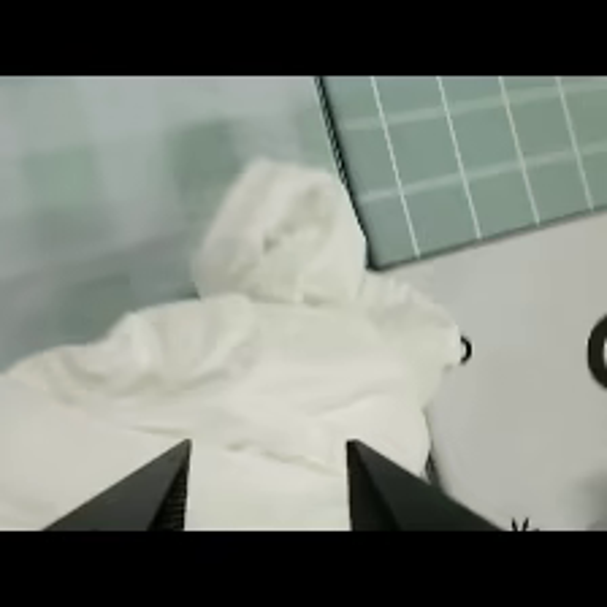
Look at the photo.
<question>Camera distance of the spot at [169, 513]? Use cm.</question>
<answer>roughly 16.5cm</answer>
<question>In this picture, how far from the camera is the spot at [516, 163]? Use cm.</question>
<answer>roughly 46.8cm</answer>
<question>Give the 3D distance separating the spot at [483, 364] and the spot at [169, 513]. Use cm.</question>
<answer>roughly 34.1cm</answer>
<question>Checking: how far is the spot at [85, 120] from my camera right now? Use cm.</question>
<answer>roughly 37.0cm</answer>
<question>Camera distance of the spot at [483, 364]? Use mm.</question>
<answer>roughly 451mm</answer>
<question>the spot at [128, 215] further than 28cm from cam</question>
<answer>yes</answer>
